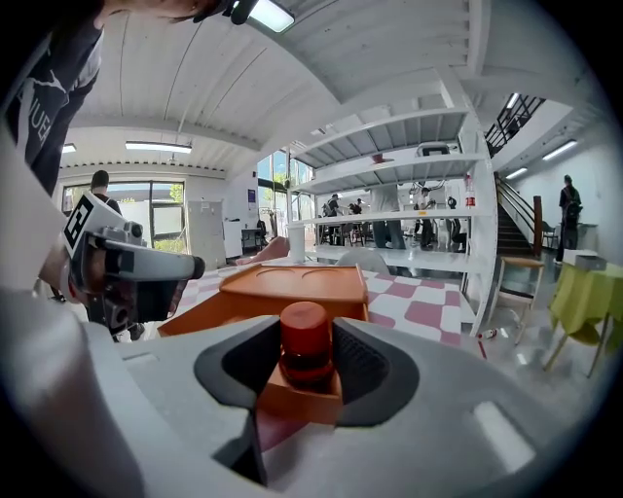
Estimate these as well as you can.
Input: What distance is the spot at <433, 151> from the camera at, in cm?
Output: 90.7 cm
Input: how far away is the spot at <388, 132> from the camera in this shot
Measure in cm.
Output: 112.2 cm
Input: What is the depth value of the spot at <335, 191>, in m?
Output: 1.932 m
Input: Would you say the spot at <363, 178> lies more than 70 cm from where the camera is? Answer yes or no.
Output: yes
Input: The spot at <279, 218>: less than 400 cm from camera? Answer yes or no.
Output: no
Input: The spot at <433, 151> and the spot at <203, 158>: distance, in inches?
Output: 168.8 in
